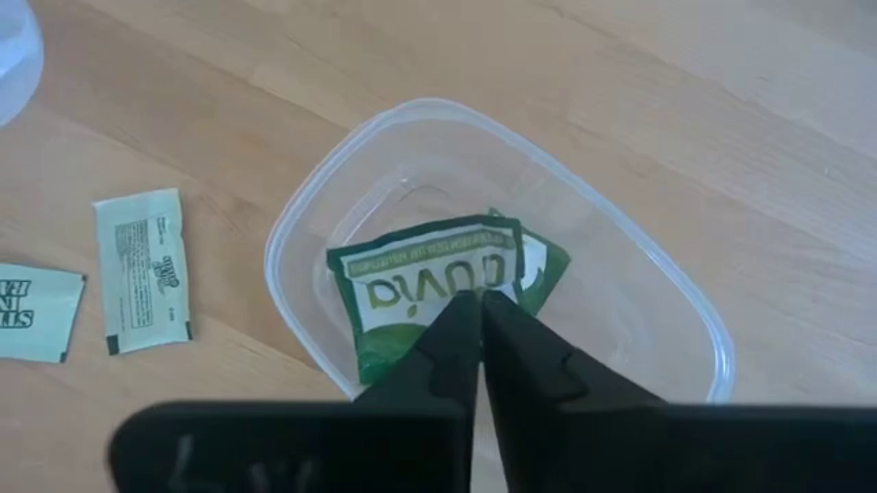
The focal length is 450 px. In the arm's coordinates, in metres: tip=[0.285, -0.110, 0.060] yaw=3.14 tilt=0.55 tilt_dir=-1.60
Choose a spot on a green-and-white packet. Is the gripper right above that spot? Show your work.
Green-and-white packet: pixel (426, 296)
Going straight down, the gripper lands at: (461, 324)
Gap right in the picture ≈ -0.013 m
Gap up in the picture ≈ 0.006 m
Picture right, in the arm's axes = (cos(yaw), sin(yaw)) = (cos(3.14), sin(3.14)) = (-1.000, 0.002)
Picture up, in the arm's axes = (-sin(yaw), cos(yaw)) = (-0.002, -1.000)
Move = gap right * picture right + gap up * picture up = -0.013 * (-1.000, 0.002) + 0.006 * (-0.002, -1.000) = (0.013, -0.006) m
Target = tip + move = (0.285, -0.110) + (0.013, -0.006) = (0.298, -0.116) m
Length of the move = sqrt(0.013^2 + (-0.006)^2) = 0.014 m
Lined up (within 0.02 m)? 0.014 < 0.02, so yes
